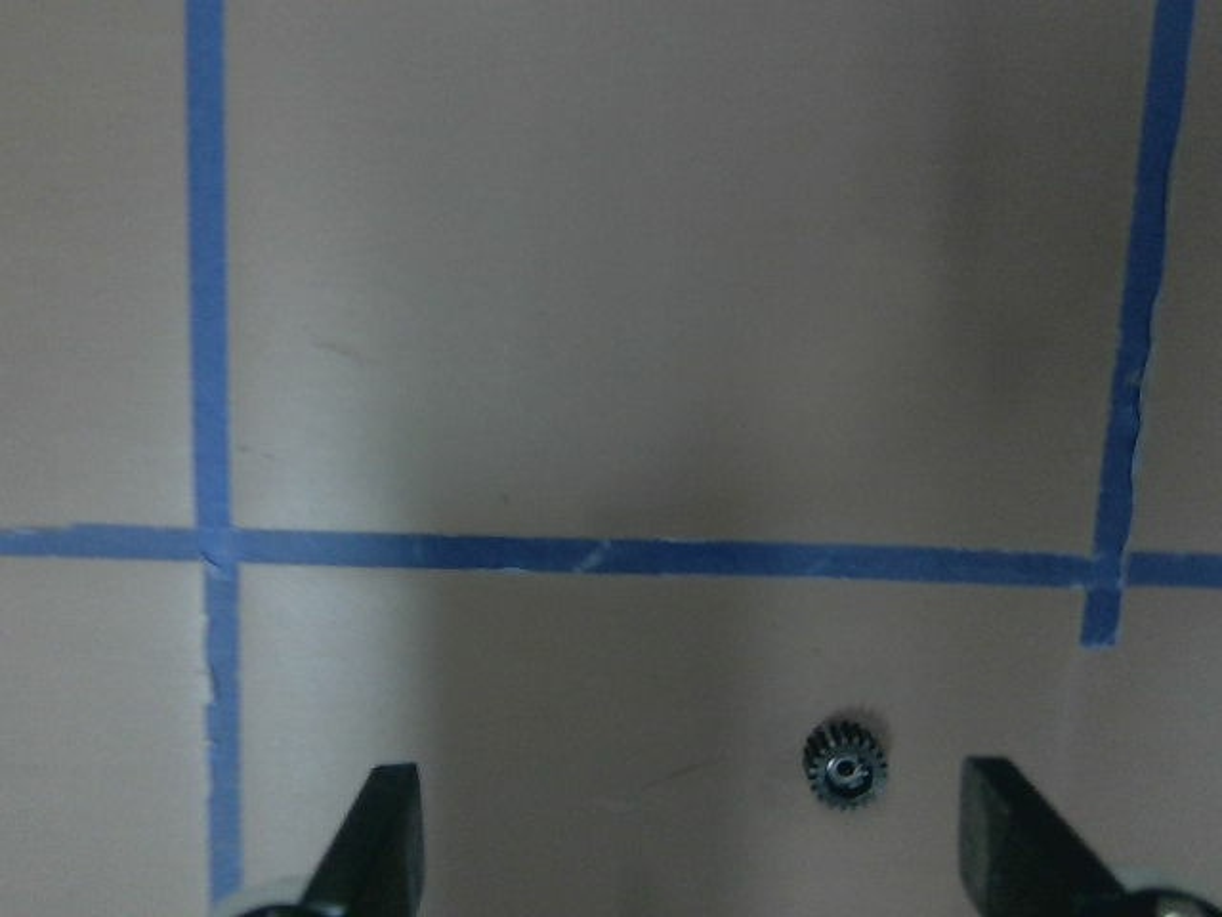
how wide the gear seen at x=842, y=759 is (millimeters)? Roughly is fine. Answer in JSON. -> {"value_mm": 21}
